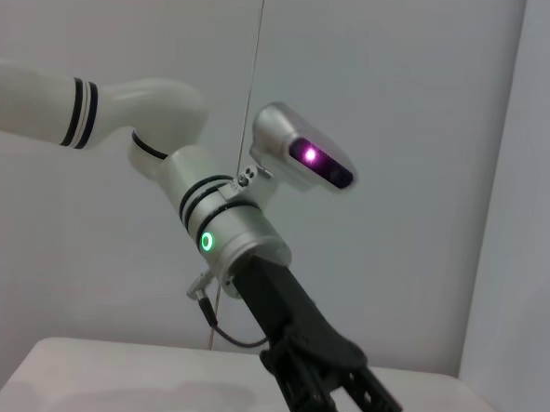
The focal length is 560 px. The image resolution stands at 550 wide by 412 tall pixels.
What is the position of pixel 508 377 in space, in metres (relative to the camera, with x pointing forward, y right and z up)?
(0.758, 0.312, -0.229)

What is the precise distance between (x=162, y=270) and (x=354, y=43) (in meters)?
0.397

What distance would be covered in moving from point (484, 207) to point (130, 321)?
1.734 feet

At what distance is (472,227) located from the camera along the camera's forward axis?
2.738 ft

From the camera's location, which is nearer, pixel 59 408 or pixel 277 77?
pixel 59 408

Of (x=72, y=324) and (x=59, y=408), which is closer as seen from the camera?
(x=59, y=408)

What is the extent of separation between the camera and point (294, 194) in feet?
2.531

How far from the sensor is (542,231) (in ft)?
2.403

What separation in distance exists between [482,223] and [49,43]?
63.7cm

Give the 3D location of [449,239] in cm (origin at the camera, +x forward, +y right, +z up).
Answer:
(83.1, 25.8, -4.9)

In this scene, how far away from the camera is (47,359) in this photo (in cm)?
67.3

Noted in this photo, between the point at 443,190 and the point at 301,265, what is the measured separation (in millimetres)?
233

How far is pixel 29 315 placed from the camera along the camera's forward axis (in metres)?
0.733

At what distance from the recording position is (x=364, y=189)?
792 mm

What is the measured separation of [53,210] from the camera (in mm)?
715

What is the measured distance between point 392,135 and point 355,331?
0.289 m

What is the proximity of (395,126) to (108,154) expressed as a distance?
38.7cm

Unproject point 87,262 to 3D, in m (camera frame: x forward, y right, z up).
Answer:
(0.733, -0.242, -0.073)

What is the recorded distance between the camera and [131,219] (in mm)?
733

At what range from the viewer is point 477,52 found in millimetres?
793

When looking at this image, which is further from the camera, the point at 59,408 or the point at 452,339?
the point at 452,339
